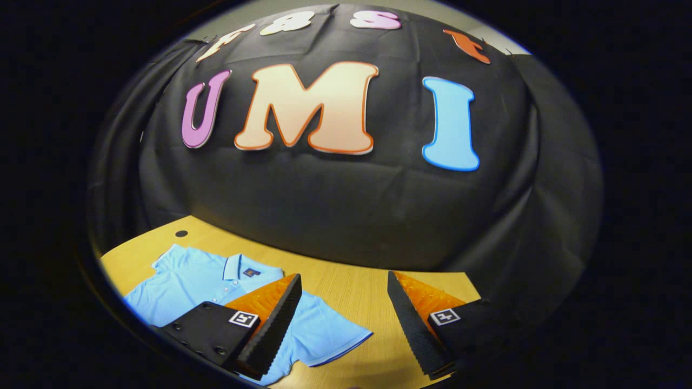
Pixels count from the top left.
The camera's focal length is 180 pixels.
**Report the depth value at point column 214, row 112.**
Looks like 13.0 inches.

**Is the collar at column 238, row 267 more than 35 inches from where the picture was taken? Answer yes or no.**
No.

**What's the camera depth reading for point column 344, row 174?**
Maybe 15.5 inches.

**closer one? the wooden table at column 346, row 294 / point column 259, row 154**
The wooden table at column 346, row 294 is in front.

**Please verify whether the lens is less than 6.6 inches from point column 393, row 122. Answer yes or no.**
No.

